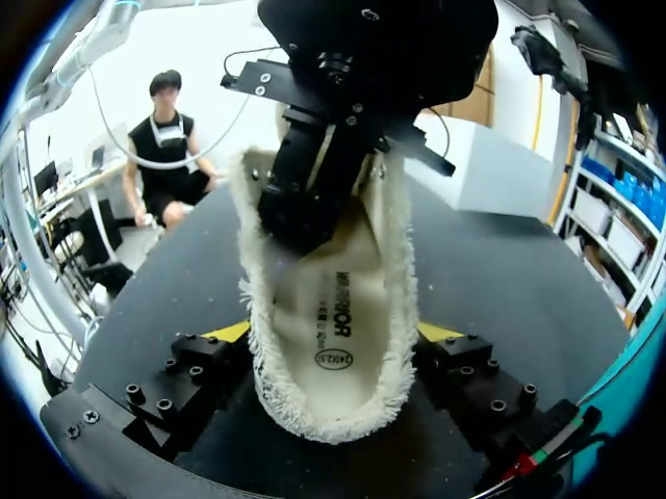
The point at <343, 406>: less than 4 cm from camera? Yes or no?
no
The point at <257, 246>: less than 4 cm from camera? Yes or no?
no
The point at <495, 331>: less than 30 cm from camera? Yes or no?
yes
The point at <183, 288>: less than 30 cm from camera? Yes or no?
yes
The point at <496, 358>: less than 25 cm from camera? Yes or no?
yes
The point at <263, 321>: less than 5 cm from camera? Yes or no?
no
